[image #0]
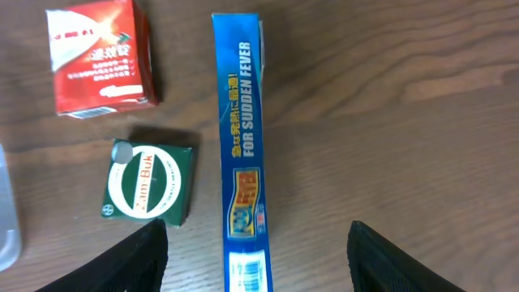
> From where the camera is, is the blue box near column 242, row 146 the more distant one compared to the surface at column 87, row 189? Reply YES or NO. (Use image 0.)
NO
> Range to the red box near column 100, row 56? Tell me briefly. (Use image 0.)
Estimated at 19.9 centimetres.
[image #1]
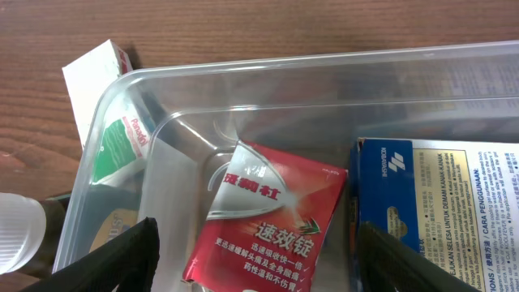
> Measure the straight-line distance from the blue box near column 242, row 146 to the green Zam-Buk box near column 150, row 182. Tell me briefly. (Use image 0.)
~10.8 centimetres
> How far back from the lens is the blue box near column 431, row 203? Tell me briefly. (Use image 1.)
Roughly 14.0 centimetres from the viewpoint.
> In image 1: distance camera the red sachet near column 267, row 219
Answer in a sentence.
It's 13.9 centimetres away.
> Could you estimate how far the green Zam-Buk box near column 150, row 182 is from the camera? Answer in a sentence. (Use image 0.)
The depth is 20.2 centimetres.
